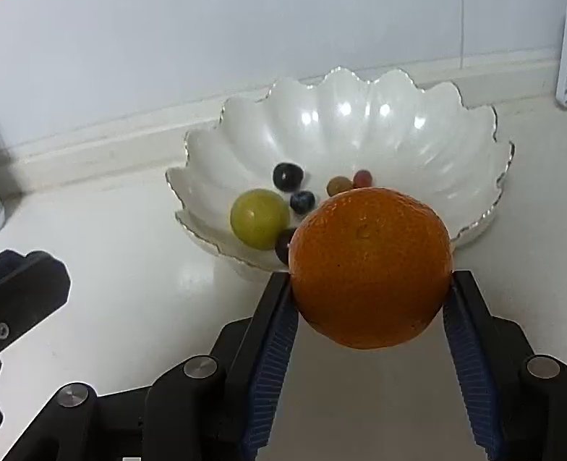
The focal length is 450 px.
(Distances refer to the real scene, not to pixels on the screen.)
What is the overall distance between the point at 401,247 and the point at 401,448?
0.18m

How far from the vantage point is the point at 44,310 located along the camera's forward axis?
0.461 ft

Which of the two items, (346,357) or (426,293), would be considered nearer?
(426,293)

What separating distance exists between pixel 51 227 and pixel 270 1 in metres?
0.34

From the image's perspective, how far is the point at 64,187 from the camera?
0.52m

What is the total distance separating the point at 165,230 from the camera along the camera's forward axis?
42.5 centimetres

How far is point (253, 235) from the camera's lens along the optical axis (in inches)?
13.51

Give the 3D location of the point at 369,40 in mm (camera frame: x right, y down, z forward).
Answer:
(89, -206, 446)

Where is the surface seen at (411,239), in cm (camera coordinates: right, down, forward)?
(3.1, 0.3, 10.7)

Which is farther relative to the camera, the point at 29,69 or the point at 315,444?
the point at 29,69

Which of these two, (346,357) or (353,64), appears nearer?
(346,357)

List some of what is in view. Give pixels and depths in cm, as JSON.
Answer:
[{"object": "yellow-green fruit", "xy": [258, 217], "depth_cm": 34.0}, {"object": "orange", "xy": [369, 269], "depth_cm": 10.6}, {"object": "scalloped white bowl", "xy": [400, 113], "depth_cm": 42.9}]

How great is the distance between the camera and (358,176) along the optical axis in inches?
15.40

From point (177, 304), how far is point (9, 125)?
348mm

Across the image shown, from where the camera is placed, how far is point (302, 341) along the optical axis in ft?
1.01

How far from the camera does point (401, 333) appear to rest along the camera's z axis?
0.11m

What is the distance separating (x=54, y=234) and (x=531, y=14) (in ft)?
2.00

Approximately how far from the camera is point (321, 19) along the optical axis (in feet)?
1.40
